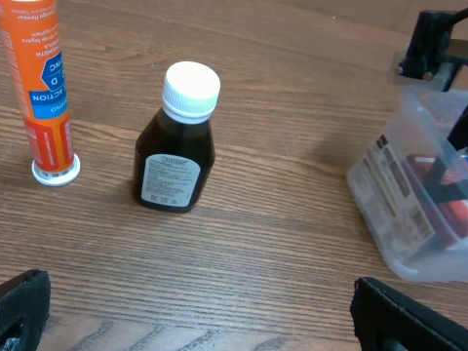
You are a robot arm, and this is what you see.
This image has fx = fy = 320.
After rotating the image 360 degrees, does the orange tube appear to the left of the white cap at (191, 89)?
Yes.

Scanning the image like a line of Arabic text, which would you come to first, the orange tube or the white cap at (191, 89)?
The white cap.

If you rotated this photo by 180 degrees, would the white cap at (191, 89) be the higher of the two, compared with the orange tube?
Yes.

